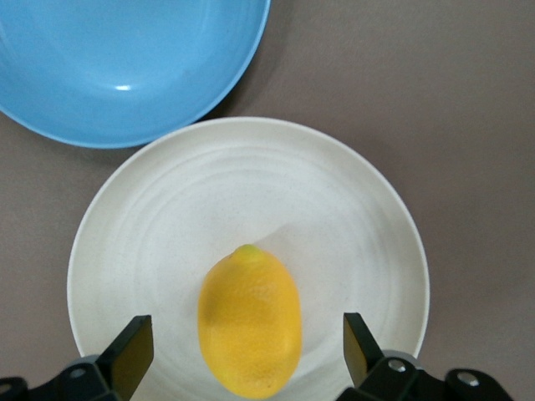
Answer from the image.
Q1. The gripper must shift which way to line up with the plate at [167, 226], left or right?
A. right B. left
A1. B. left

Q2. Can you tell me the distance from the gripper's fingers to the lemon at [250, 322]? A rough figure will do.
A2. 1 centimetre

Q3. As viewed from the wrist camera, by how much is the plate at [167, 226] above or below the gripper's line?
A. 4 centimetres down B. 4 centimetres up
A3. B. 4 centimetres up

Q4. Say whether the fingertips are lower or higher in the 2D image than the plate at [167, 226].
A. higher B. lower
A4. B. lower

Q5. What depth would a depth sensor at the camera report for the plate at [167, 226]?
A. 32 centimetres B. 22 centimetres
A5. B. 22 centimetres

